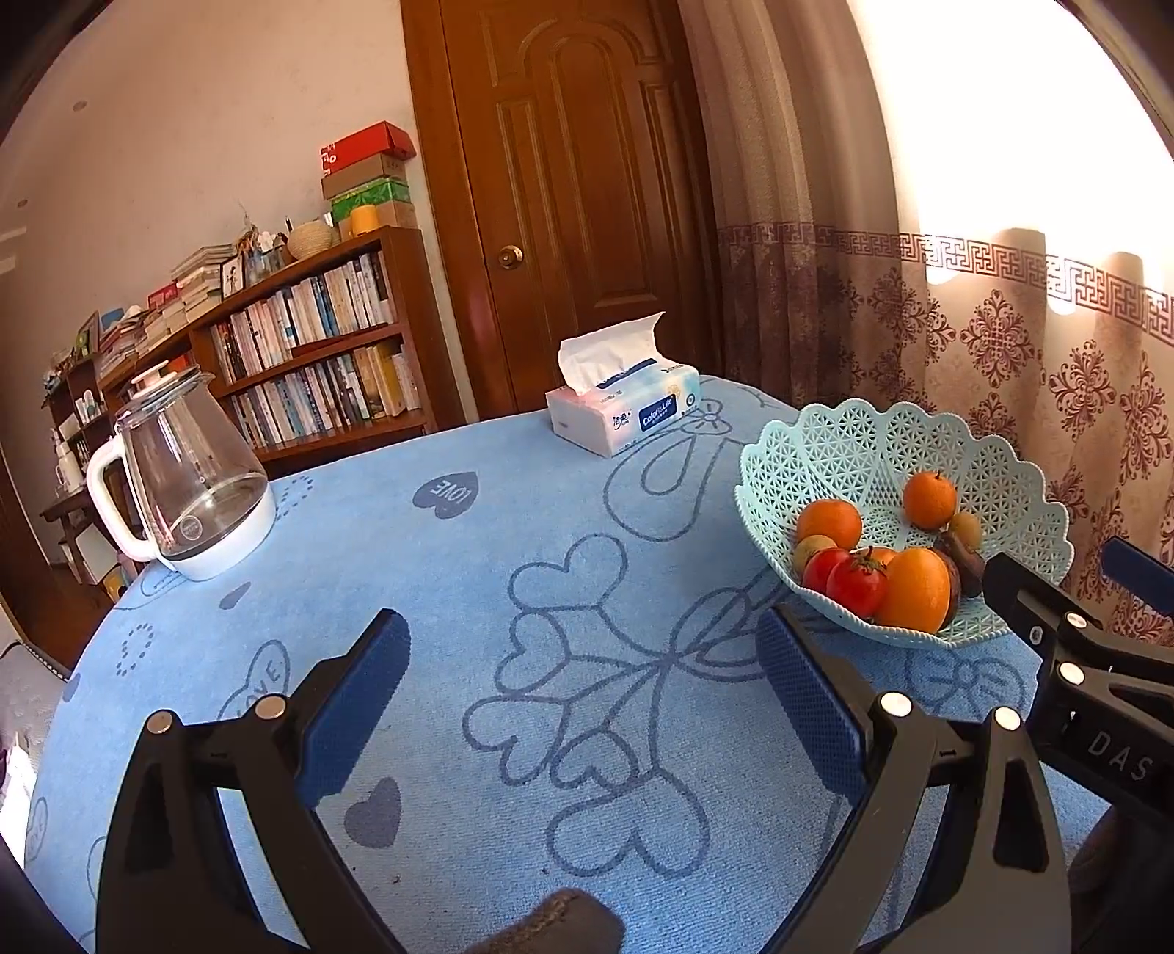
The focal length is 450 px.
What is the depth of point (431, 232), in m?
1.149
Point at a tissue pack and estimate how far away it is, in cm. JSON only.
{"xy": [650, 389], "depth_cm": 40.5}
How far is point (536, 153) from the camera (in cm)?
104.2
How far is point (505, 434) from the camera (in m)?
0.477
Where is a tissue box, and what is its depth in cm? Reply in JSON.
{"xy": [605, 419], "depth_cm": 38.1}
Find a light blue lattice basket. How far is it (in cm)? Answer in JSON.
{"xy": [853, 452], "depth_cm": 29.0}
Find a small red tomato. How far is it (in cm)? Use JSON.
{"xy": [825, 561], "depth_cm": 18.4}
